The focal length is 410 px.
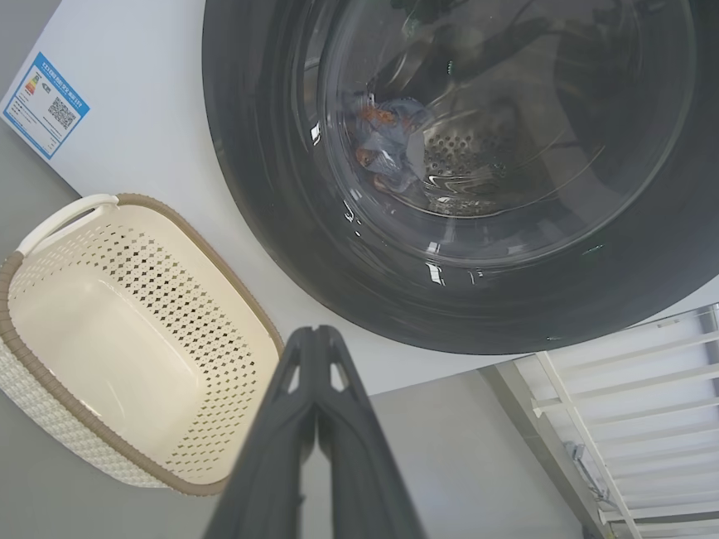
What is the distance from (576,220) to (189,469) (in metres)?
0.44

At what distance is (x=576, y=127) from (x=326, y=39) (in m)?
0.21

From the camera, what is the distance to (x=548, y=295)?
1.279 feet

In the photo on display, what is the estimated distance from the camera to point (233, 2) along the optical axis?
277 millimetres

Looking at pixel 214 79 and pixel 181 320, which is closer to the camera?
pixel 214 79

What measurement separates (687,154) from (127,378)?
1.893 feet

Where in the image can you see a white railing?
[692,408]

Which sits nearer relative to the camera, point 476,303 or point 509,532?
point 476,303

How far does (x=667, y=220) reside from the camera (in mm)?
338

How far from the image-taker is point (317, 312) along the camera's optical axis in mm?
502

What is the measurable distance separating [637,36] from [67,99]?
49.3 cm

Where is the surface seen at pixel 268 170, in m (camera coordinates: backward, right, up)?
(-0.353, -0.080, 0.087)

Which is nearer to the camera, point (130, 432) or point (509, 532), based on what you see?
point (130, 432)

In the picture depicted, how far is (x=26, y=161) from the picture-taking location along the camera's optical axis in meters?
0.43

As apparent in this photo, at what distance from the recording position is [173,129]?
0.38m

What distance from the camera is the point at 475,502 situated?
103.6cm

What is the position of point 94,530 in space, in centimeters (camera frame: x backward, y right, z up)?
(-37.0, -25.7, -25.6)

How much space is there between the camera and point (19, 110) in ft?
1.29
